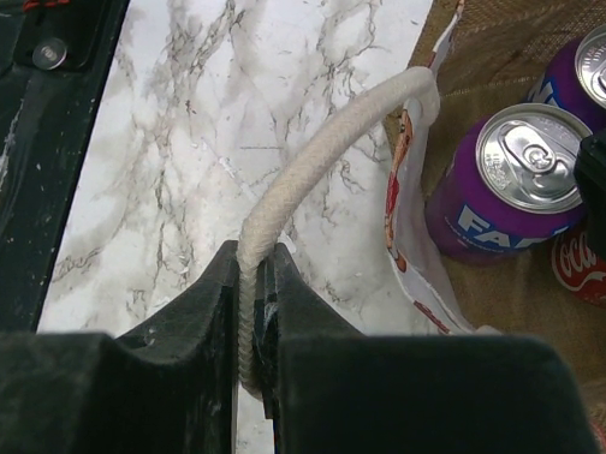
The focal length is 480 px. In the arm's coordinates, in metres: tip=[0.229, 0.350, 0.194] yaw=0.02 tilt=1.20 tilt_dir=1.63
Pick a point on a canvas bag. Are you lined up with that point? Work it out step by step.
Canvas bag: pixel (491, 40)
Spot straight below the gripper: (253, 249)
Offset right in the image ≈ 0.117 m
Offset up in the image ≈ 0.125 m
Image right, in the arm's axes = (cos(yaw), sin(yaw)) = (cos(0.02), sin(0.02)) = (1.000, 0.020)
Image up, in the arm's axes = (-sin(yaw), cos(yaw)) = (-0.020, 1.000)
Move = offset right × image right + offset up × image up = 0.117 × (1.000, 0.020) + 0.125 × (-0.020, 1.000) = (0.115, 0.127) m
Goal = tip + move = (0.229, 0.350) + (0.115, 0.127) = (0.344, 0.477) m
Length of the move = √(0.115² + 0.127²) = 0.171 m
Lined up (within 0.02 m)? 0.171 ≥ 0.02, so no
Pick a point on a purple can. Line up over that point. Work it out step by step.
Purple can: pixel (506, 195)
Spot straight below the gripper: (253, 249)
Offset right in the image ≈ 0.105 m
Offset up in the image ≈ 0.034 m
Image right, in the arm's axes = (cos(yaw), sin(yaw)) = (cos(0.02), sin(0.02)) = (1.000, 0.020)
Image up, in the arm's axes = (-sin(yaw), cos(yaw)) = (-0.020, 1.000)
Move = offset right × image right + offset up × image up = 0.105 × (1.000, 0.020) + 0.034 × (-0.020, 1.000) = (0.104, 0.036) m
Goal = tip + move = (0.229, 0.350) + (0.104, 0.036) = (0.333, 0.386) m
Length of the move = √(0.104² + 0.036²) = 0.110 m
Lined up before the move (within 0.02 m)? 0.110 ≥ 0.02, so no
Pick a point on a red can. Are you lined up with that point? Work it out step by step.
Red can: pixel (605, 285)
Spot straight below the gripper: (253, 249)
Offset right in the image ≈ 0.169 m
Offset up in the image ≈ -0.001 m
Image right, in the arm's axes = (cos(yaw), sin(yaw)) = (cos(0.02), sin(0.02)) = (1.000, 0.020)
Image up, in the arm's axes = (-sin(yaw), cos(yaw)) = (-0.020, 1.000)
Move = offset right × image right + offset up × image up = 0.169 × (1.000, 0.020) + (-0.001) × (-0.020, 1.000) = (0.169, 0.002) m
Goal = tip + move = (0.229, 0.350) + (0.169, 0.002) = (0.398, 0.352) m
Length of the move = √(0.169² + 0.002²) = 0.169 m
Lined up (within 0.02 m)? 0.169 ≥ 0.02, so no
